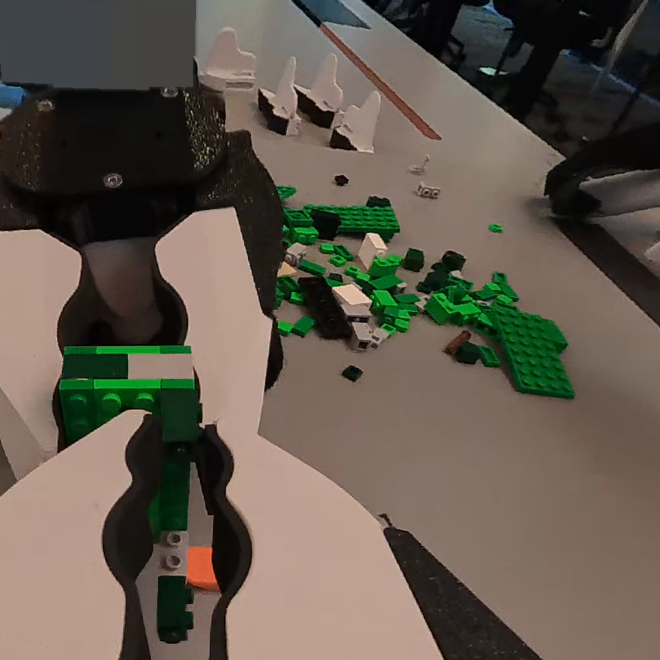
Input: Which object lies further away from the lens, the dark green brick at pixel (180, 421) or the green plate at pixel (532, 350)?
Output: green plate
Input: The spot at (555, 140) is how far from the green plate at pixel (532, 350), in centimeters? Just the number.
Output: 362
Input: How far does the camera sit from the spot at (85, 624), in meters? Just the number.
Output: 0.07
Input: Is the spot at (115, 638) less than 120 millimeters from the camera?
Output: Yes.
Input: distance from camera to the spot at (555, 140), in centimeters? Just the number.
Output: 379
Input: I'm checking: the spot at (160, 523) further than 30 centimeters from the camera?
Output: No.
